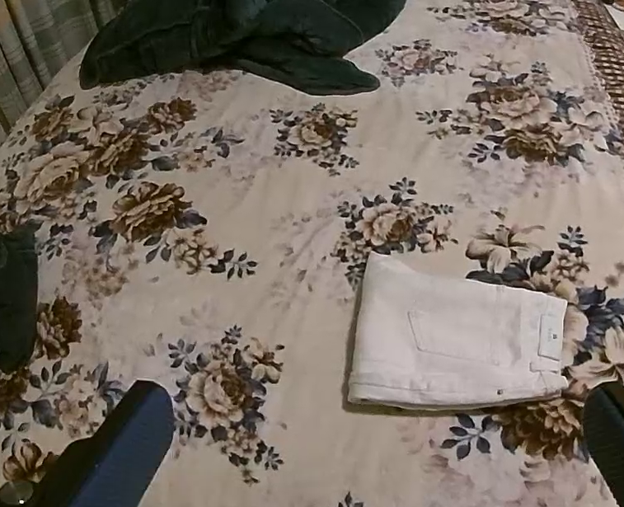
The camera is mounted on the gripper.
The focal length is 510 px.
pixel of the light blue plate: No light blue plate in view
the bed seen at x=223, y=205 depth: 0.985 m
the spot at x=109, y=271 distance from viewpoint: 0.920 m
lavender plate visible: NO
